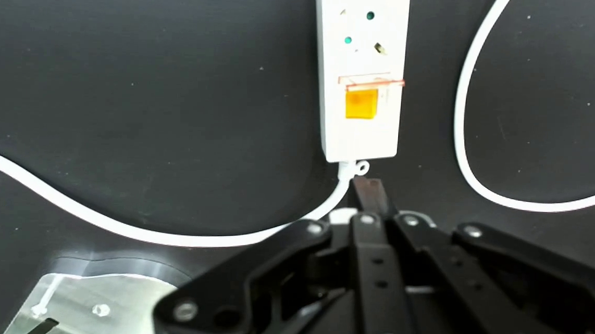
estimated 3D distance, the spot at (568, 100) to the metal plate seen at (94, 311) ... 443 mm
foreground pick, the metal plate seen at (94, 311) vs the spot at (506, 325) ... the spot at (506, 325)
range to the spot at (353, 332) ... 82 mm
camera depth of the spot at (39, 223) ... 325 mm
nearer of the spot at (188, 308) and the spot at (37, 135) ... the spot at (188, 308)
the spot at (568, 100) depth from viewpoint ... 292 mm
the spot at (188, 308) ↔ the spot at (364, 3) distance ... 189 mm
